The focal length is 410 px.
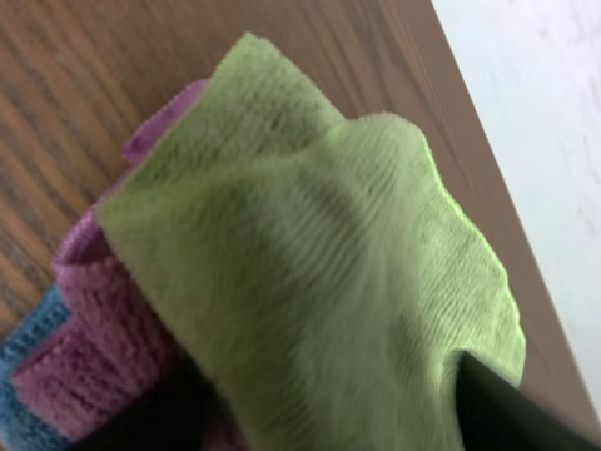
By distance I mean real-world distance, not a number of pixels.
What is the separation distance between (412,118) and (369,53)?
5.5 centimetres

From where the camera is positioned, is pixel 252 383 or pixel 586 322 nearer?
pixel 252 383

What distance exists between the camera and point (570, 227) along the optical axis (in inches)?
14.76

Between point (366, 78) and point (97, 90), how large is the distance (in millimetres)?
165

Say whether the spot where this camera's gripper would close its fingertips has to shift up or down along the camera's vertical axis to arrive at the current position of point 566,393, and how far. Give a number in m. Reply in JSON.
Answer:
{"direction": "down", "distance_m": 0.153}

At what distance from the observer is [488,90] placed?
0.34 metres

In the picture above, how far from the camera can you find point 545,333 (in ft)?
1.34

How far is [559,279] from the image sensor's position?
1.351 feet

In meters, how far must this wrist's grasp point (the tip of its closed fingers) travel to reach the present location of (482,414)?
0.04

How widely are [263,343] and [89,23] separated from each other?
138mm

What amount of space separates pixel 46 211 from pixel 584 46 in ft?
1.18

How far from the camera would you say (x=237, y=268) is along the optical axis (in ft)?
0.29

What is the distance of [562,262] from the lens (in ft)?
1.31

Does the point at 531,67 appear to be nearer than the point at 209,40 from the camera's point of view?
No

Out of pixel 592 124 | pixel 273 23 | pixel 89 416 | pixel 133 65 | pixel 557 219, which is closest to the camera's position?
pixel 89 416

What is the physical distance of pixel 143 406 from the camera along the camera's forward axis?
3.04 inches

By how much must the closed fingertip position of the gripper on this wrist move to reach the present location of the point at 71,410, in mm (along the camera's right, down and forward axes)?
(-63, 14, 12)

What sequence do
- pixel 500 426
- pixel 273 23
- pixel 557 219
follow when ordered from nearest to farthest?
pixel 500 426, pixel 273 23, pixel 557 219

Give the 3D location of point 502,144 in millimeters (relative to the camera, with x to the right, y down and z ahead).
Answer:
(187, -75, 364)

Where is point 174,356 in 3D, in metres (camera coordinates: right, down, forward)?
(-0.028, 0.030, 0.094)

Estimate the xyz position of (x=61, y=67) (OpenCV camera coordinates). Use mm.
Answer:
(-83, -55, 145)

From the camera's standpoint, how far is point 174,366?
8.9cm

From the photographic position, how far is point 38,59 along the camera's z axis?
0.14 m

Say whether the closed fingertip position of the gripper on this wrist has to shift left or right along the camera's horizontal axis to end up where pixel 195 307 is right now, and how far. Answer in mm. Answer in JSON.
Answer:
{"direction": "left", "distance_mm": 26}

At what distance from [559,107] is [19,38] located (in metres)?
0.36

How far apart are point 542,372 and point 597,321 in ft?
0.30

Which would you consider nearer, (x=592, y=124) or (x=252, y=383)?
(x=252, y=383)
